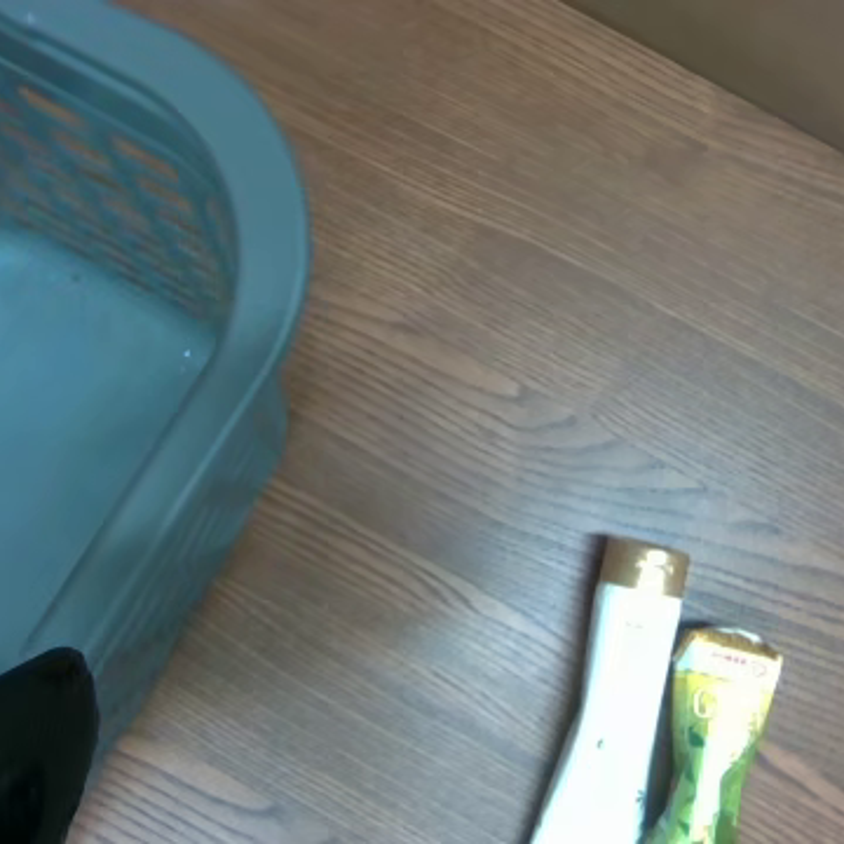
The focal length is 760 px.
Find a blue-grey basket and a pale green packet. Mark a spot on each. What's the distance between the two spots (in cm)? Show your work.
Blue-grey basket: at (17, 531), depth ≈ 43.1 cm
Pale green packet: at (725, 666), depth ≈ 41.9 cm
Offset across the image ≈ 40.6 cm
Depth offset = 43.1 - 41.9 = 1.2 cm
Total distance = √(offset across the image² + depth offset²) = √(40.6² + 1.2²) = 40.6 cm
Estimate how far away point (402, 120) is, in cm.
49.9
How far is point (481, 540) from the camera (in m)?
0.461
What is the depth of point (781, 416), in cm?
48.6
